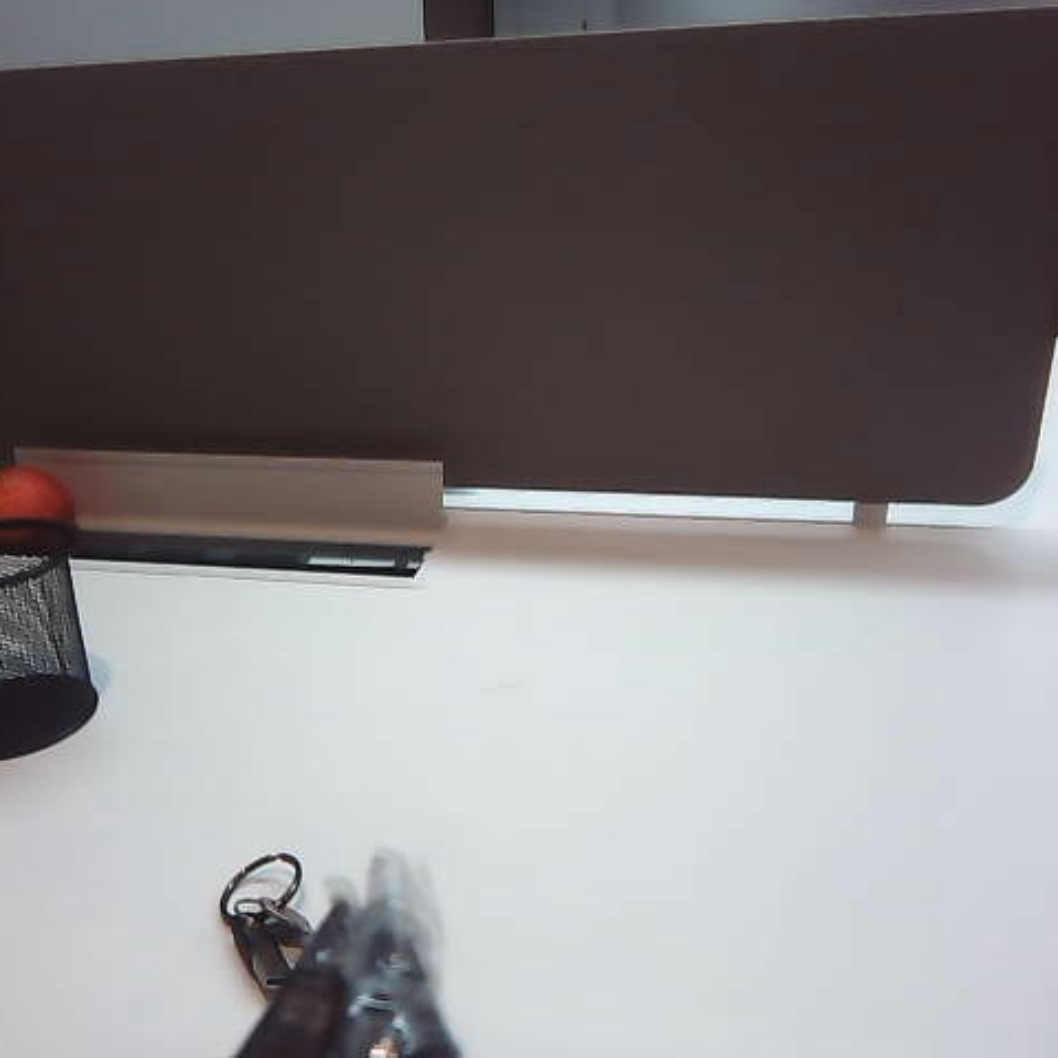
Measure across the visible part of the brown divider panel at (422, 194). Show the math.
Actual span ≈ 29.3 cm
Edge pixels: (422, 47), (422, 457)
Span in pixels = 457 − 47 = 410 px
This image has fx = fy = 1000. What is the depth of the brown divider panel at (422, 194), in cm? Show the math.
Distance from the camera = focal length × actual span / span in pixels = 1000 × 29.3 / 410 = 71.5 cm
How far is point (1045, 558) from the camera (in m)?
0.69
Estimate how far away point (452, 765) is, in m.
0.49
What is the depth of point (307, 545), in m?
0.77
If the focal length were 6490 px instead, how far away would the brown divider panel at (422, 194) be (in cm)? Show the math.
Distance from the camera = focal length × actual span / span in pixels = 6490 × 29.3 / 410 = 463.8 cm
